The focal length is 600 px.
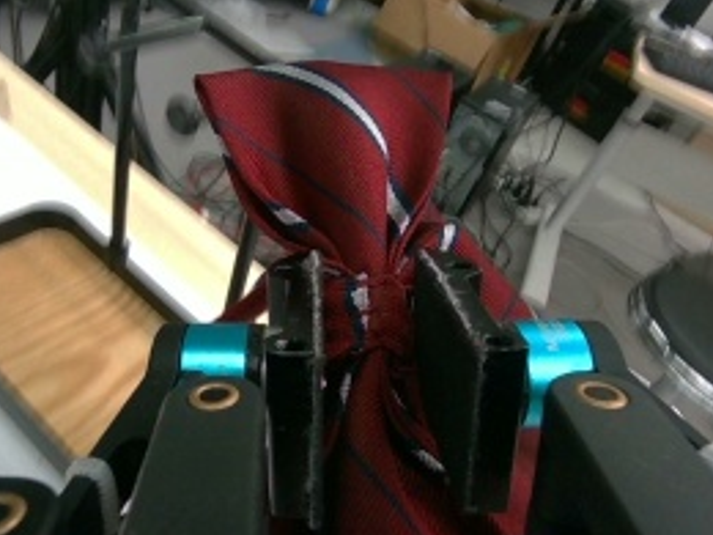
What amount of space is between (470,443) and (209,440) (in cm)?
3.9

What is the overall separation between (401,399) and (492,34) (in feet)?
7.90

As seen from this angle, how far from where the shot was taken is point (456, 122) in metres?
1.63

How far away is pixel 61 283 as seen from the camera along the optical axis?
0.33 metres

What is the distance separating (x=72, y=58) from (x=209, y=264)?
3.531 ft

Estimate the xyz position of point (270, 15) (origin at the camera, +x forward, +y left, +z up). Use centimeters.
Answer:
(256.6, 37.7, 109.0)

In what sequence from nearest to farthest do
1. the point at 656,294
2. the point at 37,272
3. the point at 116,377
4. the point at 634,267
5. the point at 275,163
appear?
the point at 275,163
the point at 116,377
the point at 37,272
the point at 656,294
the point at 634,267

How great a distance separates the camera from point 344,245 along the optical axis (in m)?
0.12

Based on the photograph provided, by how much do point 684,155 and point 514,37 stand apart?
3.405ft

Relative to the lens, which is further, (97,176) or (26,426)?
(97,176)

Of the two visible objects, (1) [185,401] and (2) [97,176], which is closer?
(1) [185,401]

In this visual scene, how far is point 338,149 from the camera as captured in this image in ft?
0.39

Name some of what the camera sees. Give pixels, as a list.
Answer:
- red striped tie (344, 157)

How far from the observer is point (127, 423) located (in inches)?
2.79

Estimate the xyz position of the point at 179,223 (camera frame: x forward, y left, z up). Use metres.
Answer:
(0.433, 0.131, 0.032)

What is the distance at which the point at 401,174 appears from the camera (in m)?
0.13

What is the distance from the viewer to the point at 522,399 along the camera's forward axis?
80mm

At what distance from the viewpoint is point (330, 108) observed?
0.392 feet
